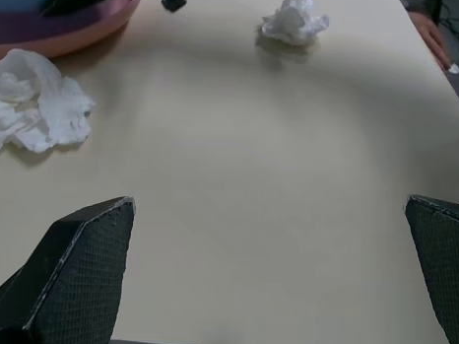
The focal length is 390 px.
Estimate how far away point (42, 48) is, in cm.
25.5
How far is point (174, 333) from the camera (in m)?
0.15
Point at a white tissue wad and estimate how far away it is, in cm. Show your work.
Position in the image: (21, 103)
Opposite edges: (20, 50), (27, 149)
Apparent span = √((27 - 20)² + (149 - 50)²) = 99 px
Actual span ≈ 5.7 cm
Distance from the camera = focal length · actual span / apparent span = 390 · 5.7 / 99 = 22.5 cm
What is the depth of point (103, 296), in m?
0.08
